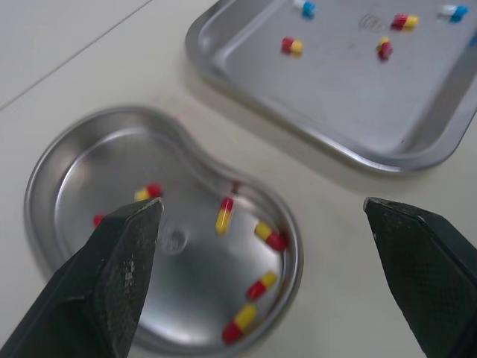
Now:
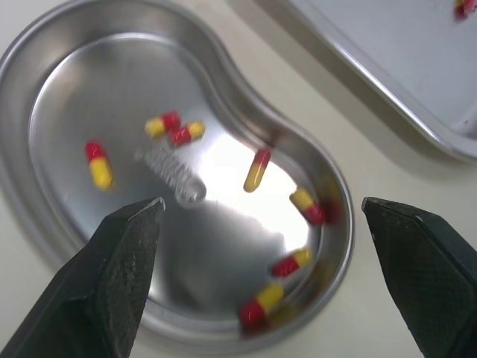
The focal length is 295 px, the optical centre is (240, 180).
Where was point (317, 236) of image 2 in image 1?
[281, 260]
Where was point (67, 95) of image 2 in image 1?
[79, 186]
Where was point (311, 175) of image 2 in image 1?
[266, 210]
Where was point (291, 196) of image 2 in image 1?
[255, 230]
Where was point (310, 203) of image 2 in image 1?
[269, 234]
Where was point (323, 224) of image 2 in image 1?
[285, 249]
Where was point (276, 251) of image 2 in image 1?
[247, 277]
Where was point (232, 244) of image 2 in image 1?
[210, 277]
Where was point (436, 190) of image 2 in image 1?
hidden
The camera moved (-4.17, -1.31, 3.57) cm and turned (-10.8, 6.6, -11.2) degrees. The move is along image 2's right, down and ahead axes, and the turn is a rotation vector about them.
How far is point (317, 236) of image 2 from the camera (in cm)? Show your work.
Same point in image 1: (281, 260)
Lens distortion: small
With the camera's turn undone = (281, 260) rotated by (10.8, -6.6, 11.2) degrees = (236, 205)
Parallax in x = 236 - 317 = -81 px
Pixels from centre = 236 - 240 = -4 px
Depth = (focal length * move right - pixels from centre * move ahead) / parallax = (295 * (-4.17) - (-4) * 3.57) / (-81) = (-1230.15 - (-14.28)) / (-81) = -1215.87 / (-81) = 15.0 cm
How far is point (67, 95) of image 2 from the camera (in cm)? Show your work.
Same point in image 1: (79, 186)
Lens distortion: small
With the camera's turn undone = (79, 186) rotated by (10.8, -6.6, 11.2) degrees = (35, 90)
Parallax in x = 35 - 67 = -32 px
Pixels from centre = 35 - 240 = -205 px
Depth = (focal length * move right - pixels from centre * move ahead) / parallax = (295 * (-4.17) - (-205) * 3.57) / (-32) = (-1230.15 - (-731.85)) / (-32) = -498.3 / (-32) = 15.6 cm
